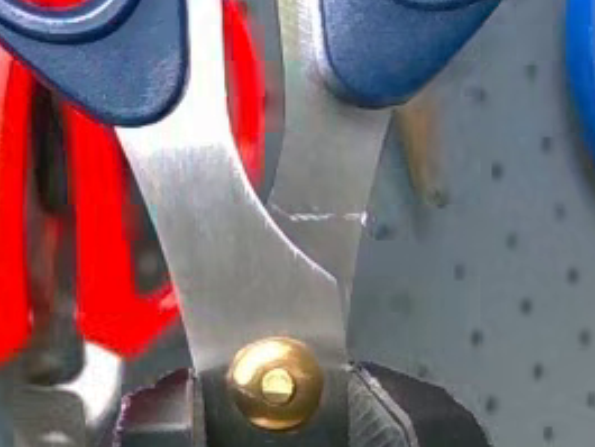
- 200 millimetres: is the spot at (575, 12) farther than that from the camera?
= Yes.
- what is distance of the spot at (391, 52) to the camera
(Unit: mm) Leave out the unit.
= 94
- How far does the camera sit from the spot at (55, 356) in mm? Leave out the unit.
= 169
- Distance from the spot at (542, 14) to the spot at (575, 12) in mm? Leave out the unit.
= 10
